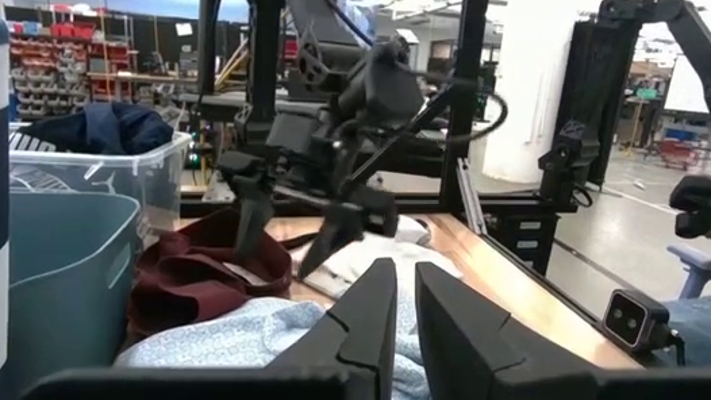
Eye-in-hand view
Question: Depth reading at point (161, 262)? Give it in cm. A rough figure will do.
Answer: 42 centimetres

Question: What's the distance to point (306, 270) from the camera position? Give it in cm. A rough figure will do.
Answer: 44 centimetres

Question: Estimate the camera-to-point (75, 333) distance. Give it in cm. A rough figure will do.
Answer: 30 centimetres

